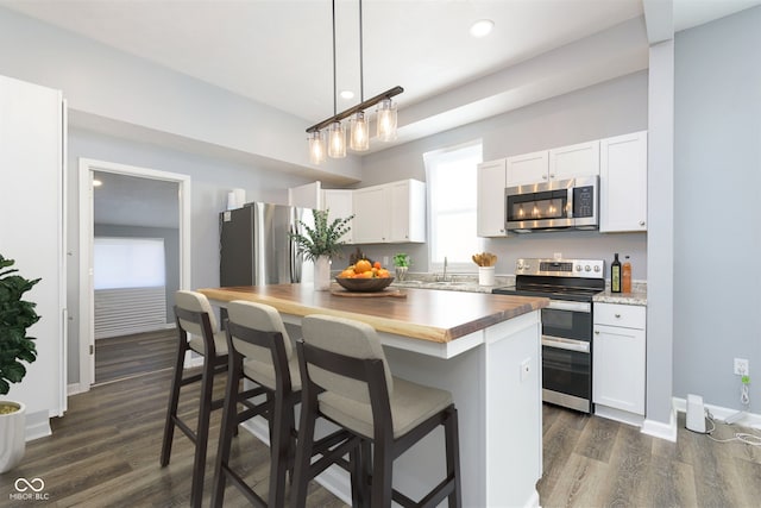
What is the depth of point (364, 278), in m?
2.043
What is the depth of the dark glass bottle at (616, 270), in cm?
282.4
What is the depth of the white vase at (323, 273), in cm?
232.8
